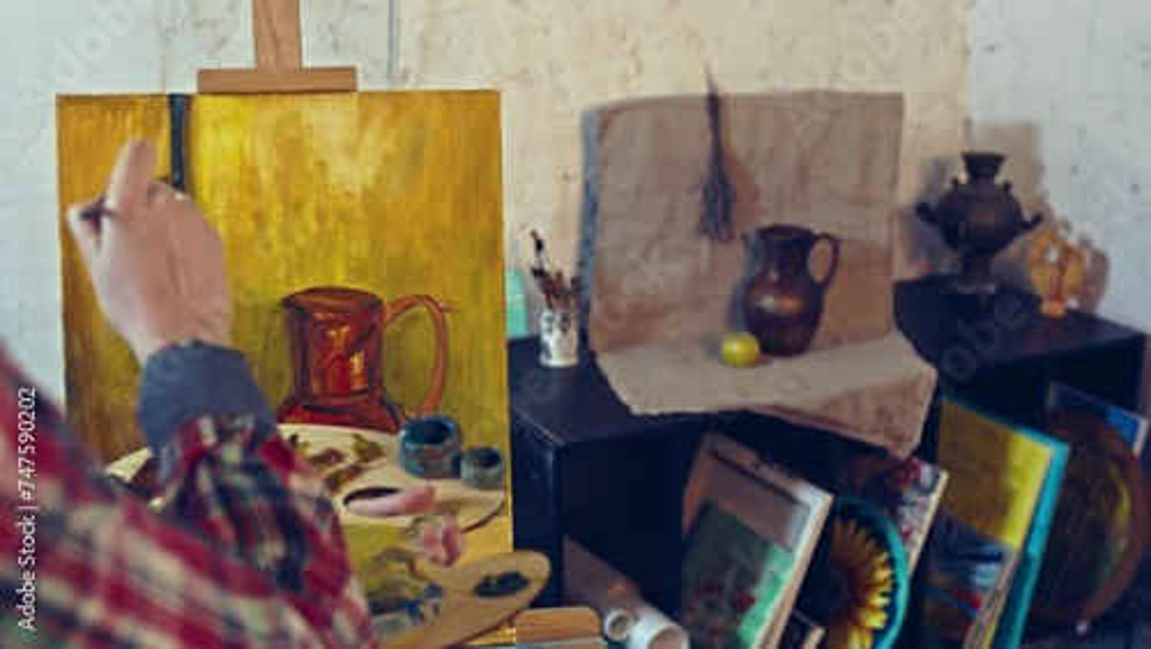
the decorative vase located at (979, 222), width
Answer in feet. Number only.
1
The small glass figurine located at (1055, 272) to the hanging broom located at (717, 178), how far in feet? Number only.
3
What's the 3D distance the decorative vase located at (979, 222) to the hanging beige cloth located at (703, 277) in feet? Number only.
2
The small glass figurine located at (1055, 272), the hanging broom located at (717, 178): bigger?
hanging broom
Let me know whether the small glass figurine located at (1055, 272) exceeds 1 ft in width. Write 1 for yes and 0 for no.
0
